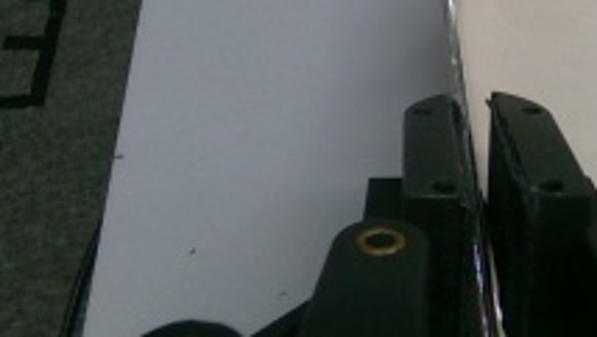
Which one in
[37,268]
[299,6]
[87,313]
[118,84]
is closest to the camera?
[87,313]

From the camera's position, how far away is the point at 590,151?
0.350 feet

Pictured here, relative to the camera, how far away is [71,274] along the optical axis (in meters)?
0.773

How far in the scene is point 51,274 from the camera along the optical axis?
2.541 feet

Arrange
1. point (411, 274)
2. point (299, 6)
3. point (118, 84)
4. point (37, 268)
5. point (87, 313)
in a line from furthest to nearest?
point (118, 84)
point (37, 268)
point (299, 6)
point (87, 313)
point (411, 274)

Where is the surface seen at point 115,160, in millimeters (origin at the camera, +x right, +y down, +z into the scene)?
(-35, -2, 128)

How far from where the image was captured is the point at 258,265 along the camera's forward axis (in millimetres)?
118

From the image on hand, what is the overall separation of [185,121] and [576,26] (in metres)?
0.088

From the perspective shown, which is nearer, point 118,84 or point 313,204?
point 313,204

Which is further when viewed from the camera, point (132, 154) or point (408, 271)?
point (132, 154)

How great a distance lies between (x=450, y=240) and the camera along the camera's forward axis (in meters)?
0.075

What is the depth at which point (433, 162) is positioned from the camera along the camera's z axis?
0.082 meters

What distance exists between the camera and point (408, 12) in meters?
0.139

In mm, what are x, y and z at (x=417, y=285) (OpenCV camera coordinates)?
(12, 12, 63)

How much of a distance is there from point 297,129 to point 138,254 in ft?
0.126

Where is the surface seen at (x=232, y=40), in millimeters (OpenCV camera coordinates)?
(-14, -29, 138)

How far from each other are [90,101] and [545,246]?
0.847 meters

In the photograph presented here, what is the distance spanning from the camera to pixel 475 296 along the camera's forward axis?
80mm

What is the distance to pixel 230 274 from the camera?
118 mm

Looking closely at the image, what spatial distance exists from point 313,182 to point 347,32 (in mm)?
38
